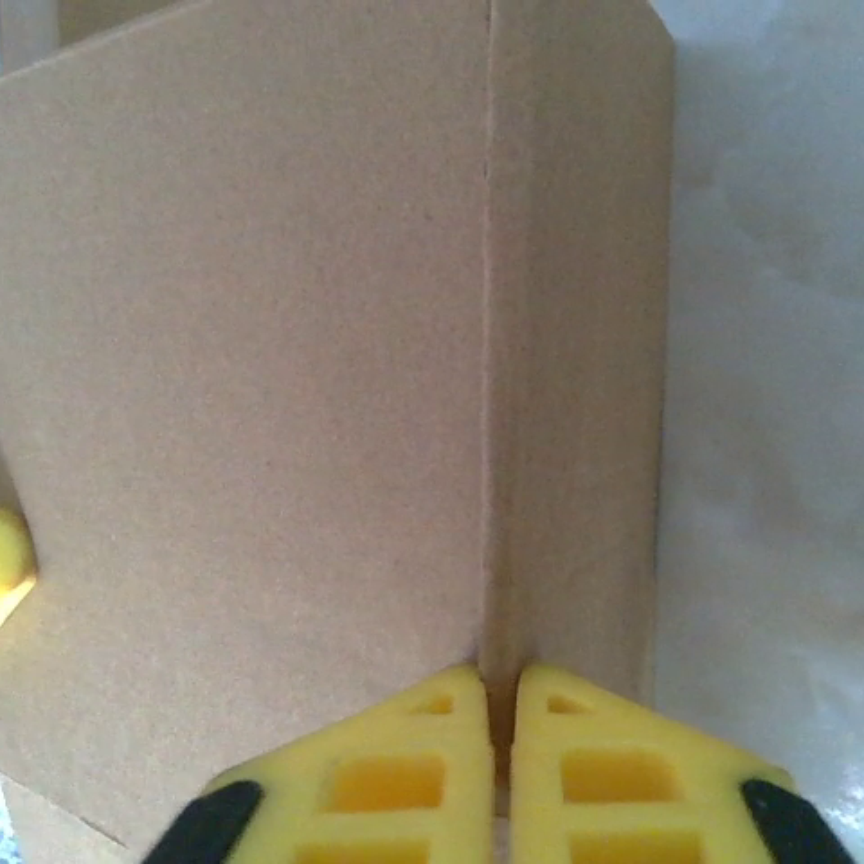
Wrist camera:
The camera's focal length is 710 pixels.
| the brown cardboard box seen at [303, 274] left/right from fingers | Left: 2.8 cm. |
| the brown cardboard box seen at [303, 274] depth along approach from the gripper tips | 3.4 cm. |
